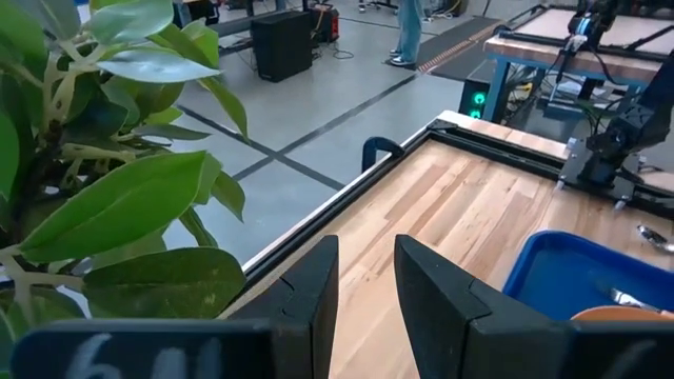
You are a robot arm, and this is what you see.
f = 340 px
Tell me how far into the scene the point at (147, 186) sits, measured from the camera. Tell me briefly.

85 millimeters or so.

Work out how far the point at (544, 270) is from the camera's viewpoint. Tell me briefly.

Maybe 547 millimeters.

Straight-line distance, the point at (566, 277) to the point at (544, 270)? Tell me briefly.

31 millimeters

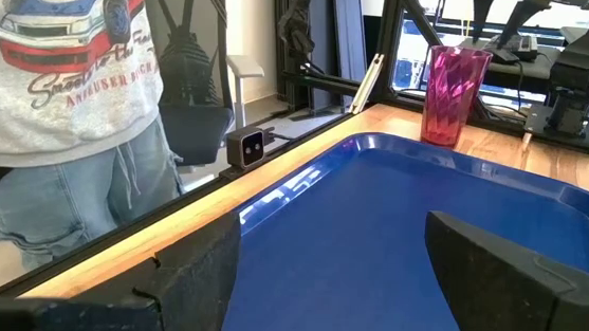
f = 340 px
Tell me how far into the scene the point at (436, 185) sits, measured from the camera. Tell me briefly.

473 millimeters or so.

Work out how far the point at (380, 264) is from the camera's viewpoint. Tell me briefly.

Maybe 334 millimeters.

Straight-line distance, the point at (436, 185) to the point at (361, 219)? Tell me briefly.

146 millimeters

